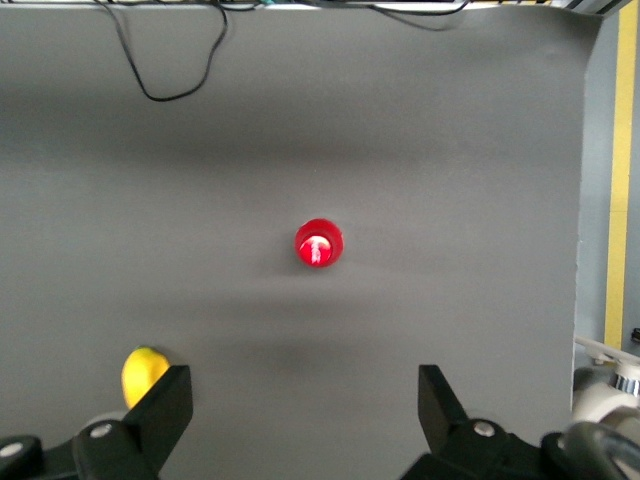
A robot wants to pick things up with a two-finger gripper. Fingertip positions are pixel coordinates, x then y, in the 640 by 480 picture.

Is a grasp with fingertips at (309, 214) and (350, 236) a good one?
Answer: No

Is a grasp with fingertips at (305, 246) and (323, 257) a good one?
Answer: No

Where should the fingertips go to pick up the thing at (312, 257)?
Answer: [[295, 228], [344, 255]]

